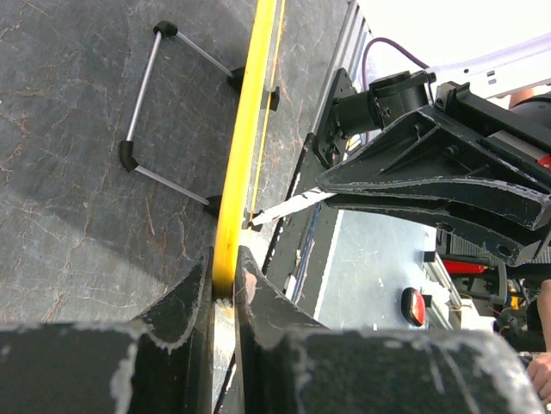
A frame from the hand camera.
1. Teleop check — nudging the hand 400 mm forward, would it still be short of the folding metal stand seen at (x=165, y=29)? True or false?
false
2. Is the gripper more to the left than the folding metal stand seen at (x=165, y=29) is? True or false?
false
